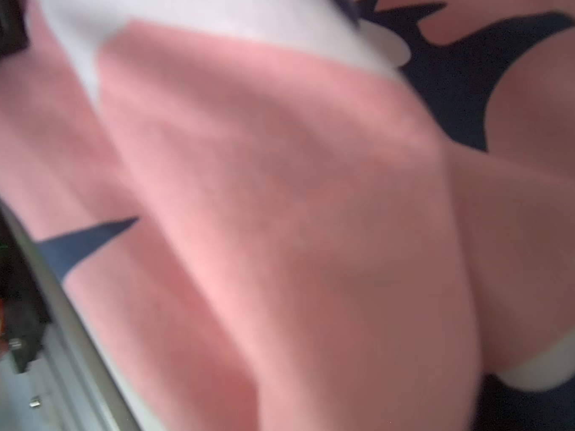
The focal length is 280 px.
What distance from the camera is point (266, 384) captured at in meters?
0.103

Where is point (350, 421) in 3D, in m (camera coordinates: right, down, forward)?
(0.020, 0.059, 0.089)

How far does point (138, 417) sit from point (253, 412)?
0.430ft

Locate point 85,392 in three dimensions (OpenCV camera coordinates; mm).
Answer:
(-155, 126, 222)

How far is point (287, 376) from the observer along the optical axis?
0.098 meters

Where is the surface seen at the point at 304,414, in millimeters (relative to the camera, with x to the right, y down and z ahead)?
(6, 60, 93)

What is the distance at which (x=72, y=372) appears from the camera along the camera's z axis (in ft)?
0.765

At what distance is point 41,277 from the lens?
25.7 centimetres

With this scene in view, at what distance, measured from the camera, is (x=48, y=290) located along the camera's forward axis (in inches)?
9.88

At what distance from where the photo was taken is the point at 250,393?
0.110 metres

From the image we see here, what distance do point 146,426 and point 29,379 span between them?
0.174m

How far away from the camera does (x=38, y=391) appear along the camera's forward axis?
26.2 centimetres

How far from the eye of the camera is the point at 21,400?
0.281 metres

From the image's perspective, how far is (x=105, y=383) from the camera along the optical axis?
0.686 ft
